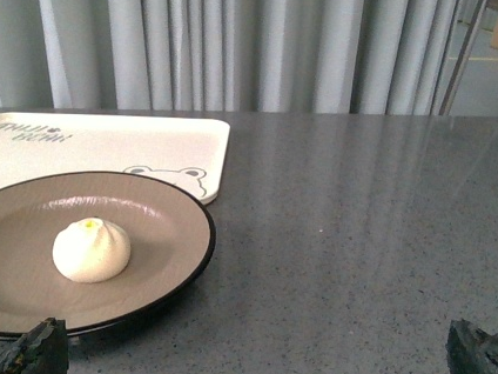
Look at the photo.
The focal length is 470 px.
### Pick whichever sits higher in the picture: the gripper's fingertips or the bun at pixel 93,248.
The bun at pixel 93,248.

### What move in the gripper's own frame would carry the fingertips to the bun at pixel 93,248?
Left by 0.092 m, down by 0.110 m, forward by 0.205 m.

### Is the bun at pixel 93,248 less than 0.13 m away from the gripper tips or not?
No.

